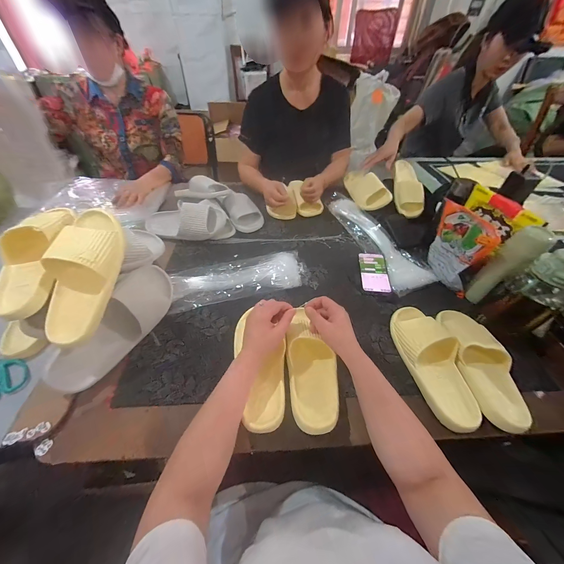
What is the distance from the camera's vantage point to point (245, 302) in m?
0.60

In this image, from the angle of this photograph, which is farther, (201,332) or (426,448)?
(201,332)

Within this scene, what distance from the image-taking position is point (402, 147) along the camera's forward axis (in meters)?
1.24

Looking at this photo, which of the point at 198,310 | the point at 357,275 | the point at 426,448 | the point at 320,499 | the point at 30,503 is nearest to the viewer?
the point at 426,448

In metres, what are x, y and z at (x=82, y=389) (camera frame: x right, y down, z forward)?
(-0.363, 0.196, 0.450)

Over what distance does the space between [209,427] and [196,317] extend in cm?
25.8

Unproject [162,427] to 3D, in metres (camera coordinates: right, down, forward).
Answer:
(-0.206, 0.251, 0.425)

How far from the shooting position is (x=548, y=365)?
51.9cm

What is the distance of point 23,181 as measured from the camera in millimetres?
796

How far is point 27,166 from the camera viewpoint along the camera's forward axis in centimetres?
76.5

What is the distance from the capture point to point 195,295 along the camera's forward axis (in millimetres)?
602

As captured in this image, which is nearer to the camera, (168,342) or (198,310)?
(168,342)

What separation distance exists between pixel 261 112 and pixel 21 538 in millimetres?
1612

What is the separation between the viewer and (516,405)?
442 mm

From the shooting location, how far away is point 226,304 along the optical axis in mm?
598

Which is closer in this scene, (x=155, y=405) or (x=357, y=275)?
(x=155, y=405)

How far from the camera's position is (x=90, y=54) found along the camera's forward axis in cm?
87.2

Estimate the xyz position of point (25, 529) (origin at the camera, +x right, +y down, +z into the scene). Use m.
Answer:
(-0.786, 0.761, 0.759)

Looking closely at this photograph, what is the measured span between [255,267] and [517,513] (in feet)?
3.12

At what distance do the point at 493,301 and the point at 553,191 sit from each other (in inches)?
25.35

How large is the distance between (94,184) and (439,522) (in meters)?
1.33

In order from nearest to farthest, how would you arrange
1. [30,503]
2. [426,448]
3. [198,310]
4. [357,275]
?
1. [426,448]
2. [198,310]
3. [357,275]
4. [30,503]

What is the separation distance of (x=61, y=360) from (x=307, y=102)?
1072 millimetres
